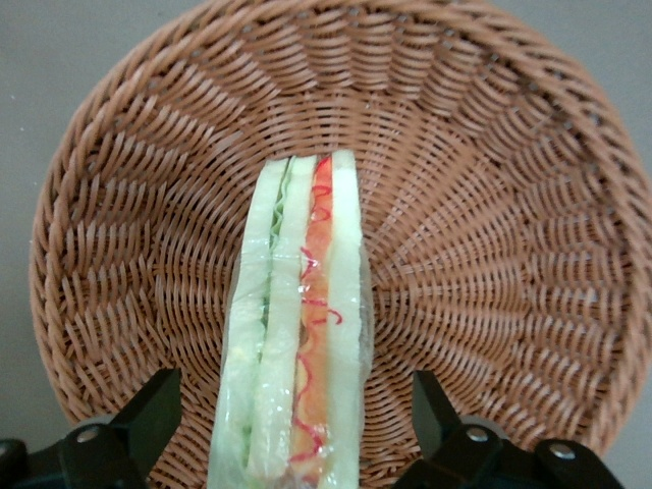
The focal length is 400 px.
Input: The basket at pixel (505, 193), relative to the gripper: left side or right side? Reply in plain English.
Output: The side of the gripper that the basket at pixel (505, 193) is on is the right.
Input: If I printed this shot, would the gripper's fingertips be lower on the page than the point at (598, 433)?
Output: No.
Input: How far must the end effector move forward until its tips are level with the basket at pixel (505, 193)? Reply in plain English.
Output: Measured along the approach axis, the fingertips are short of the basket at pixel (505, 193) by 2.5 inches.
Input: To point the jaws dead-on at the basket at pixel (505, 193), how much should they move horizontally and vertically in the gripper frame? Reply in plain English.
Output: In gripper coordinates, pointing the fingers straight at the basket at pixel (505, 193) calls for a shift of 4.3 inches to the right and 2.9 inches up.
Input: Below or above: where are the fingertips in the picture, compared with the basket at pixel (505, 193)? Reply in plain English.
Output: In the picture, the fingertips are below the basket at pixel (505, 193).
